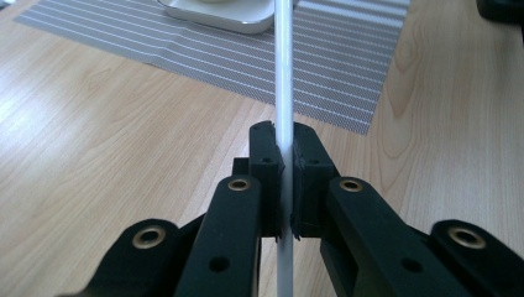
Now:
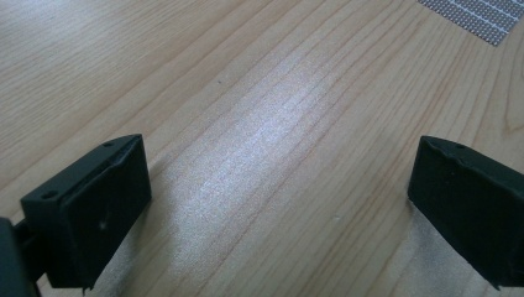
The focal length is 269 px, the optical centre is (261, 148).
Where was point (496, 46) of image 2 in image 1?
[365, 135]
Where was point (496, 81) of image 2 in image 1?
[371, 159]
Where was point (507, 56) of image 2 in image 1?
[373, 140]
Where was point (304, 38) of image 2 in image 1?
hidden
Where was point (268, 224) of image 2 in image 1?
out of view
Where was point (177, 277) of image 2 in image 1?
out of view
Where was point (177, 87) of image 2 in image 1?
hidden
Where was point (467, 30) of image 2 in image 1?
[347, 130]
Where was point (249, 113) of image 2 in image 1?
hidden
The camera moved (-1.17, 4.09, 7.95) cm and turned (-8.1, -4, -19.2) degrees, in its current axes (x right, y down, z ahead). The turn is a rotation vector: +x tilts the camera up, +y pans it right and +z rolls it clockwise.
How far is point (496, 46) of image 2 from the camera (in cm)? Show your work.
Match in image 1: (365, 135)
Lens distortion: small
With the camera's turn undone = (365, 135) rotated by (8.1, 4, 19.2) degrees = (393, 136)
Parallax in x = 393 - 496 = -103 px
Pixels from centre = 393 - 261 = 132 px
Depth = (focal length · move right - pixels from centre · move ahead) / parallax = (269 · (-1.17) - 132 · 7.95) / (-103) = (-314.73 - 1049.4) / (-103) = -1364.13 / (-103) = 13.2 cm
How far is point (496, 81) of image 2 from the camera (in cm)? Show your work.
Match in image 1: (371, 159)
Lens distortion: small
With the camera's turn undone = (371, 159) rotated by (8.1, 4, 19.2) degrees = (389, 161)
Parallax in x = 389 - 496 = -107 px
Pixels from centre = 389 - 261 = 128 px
Depth = (focal length · move right - pixels from centre · move ahead) / parallax = (269 · (-1.17) - 128 · 7.95) / (-107) = (-314.73 - 1017.6) / (-107) = -1332.33 / (-107) = 12.5 cm
